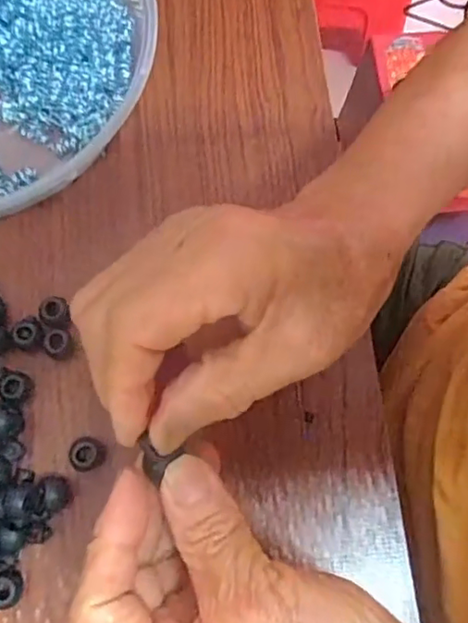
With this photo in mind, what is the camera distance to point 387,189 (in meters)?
0.223

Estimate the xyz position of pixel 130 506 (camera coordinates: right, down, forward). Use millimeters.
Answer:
(-34, 62, 187)

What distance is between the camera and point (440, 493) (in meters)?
0.293

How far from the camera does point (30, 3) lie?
0.987ft

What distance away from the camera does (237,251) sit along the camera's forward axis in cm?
16.5

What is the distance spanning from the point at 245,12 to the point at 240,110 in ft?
0.252

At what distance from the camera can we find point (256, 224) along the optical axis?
6.60 inches

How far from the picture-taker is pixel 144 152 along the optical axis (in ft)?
1.045

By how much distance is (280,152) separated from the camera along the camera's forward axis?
0.326 meters

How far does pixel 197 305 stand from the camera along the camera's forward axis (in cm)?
16.6

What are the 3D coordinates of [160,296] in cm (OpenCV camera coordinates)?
(-2.2, -0.5, 16.7)

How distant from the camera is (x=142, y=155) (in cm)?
31.9

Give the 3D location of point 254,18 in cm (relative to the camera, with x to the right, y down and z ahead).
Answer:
(1.1, -18.6, 35.8)

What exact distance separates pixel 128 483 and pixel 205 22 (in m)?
0.286
